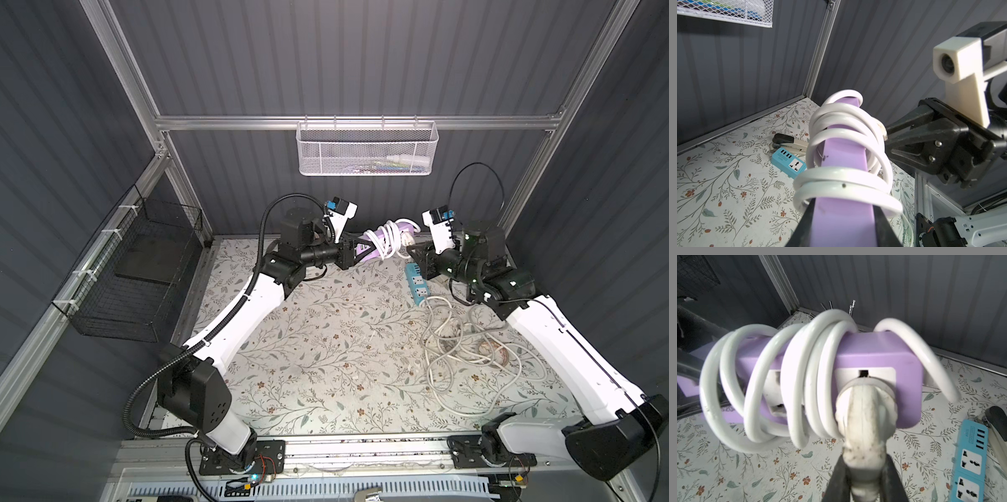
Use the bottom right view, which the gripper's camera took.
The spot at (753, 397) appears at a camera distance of 10.4 centimetres.
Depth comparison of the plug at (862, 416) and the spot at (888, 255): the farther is the spot at (888, 255).
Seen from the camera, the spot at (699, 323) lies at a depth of 15.7 centimetres.
